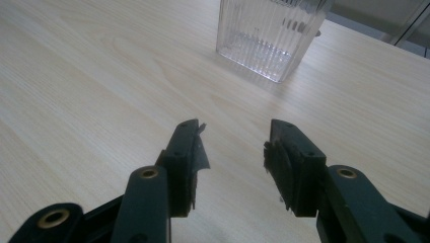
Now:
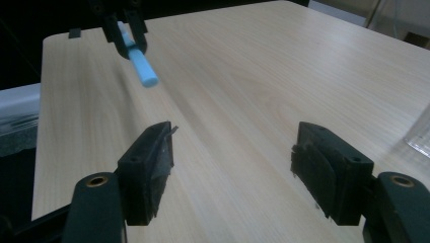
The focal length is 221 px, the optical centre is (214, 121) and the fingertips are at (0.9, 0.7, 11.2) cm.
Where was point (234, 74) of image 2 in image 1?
[65, 16]
